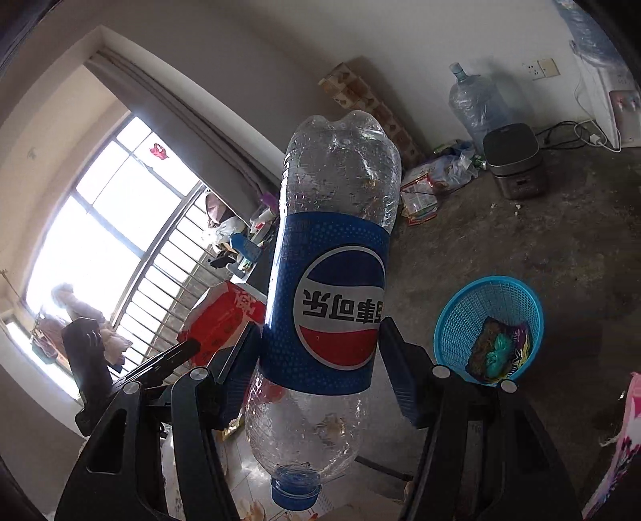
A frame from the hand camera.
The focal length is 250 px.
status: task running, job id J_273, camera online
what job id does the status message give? job id J_273
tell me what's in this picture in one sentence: a black gripper is holding an empty pepsi bottle cap-down in a messy room, with a basket, a water jug and a barred window around it.
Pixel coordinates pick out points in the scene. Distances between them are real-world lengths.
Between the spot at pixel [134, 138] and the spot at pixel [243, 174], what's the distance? 6.4 ft.
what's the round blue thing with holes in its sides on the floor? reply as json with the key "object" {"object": "plastic basket"}
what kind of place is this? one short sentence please it's a cluttered room indoors with a bare grey floor and a big window.
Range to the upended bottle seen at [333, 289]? 0.3 ft.
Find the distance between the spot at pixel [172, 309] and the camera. 7.3 ft.
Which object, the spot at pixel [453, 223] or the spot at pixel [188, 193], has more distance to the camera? The spot at pixel [188, 193].
